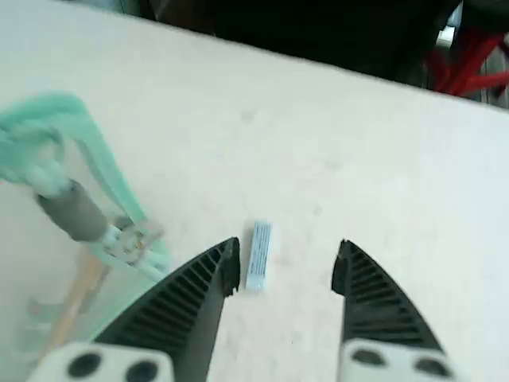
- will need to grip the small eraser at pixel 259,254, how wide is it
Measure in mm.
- About 18 mm
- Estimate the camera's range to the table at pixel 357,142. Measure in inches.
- About 16.1 in
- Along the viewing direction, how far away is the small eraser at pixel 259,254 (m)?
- About 0.334 m
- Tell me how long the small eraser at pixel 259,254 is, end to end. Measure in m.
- About 0.065 m
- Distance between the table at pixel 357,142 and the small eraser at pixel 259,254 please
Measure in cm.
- About 17.6 cm
